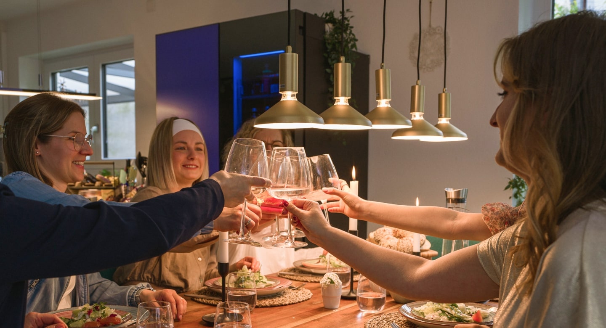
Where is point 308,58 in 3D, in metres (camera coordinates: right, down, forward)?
(0.04, -0.73, 3.52)

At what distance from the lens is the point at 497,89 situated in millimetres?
3650

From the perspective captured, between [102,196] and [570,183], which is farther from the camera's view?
[102,196]

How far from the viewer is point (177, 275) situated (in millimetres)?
2312

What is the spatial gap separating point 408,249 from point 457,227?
14.2 inches

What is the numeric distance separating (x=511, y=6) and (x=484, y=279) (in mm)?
2979

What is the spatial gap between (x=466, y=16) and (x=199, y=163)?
2.35 m

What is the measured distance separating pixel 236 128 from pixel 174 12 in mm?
1945

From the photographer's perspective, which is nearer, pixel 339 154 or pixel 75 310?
pixel 75 310

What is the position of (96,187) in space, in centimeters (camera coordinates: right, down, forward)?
(-214, 24, 523)

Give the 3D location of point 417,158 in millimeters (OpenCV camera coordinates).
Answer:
(913, -45, 4039)

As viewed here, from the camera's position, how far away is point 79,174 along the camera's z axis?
1.96 meters

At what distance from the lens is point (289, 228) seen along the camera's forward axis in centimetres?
147

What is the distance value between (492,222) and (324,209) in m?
0.58

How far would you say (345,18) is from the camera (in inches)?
160

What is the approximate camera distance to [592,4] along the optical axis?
11.4 ft

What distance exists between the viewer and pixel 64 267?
34.5 inches

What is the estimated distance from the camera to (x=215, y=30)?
13.3 feet

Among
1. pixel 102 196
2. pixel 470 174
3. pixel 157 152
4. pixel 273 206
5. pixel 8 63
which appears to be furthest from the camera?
pixel 8 63

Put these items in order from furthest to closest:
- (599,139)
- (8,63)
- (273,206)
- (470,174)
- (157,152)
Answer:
(8,63) → (470,174) → (157,152) → (273,206) → (599,139)

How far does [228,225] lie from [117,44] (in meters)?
5.00

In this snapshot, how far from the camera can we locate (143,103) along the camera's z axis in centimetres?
541

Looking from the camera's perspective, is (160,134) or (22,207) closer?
(22,207)
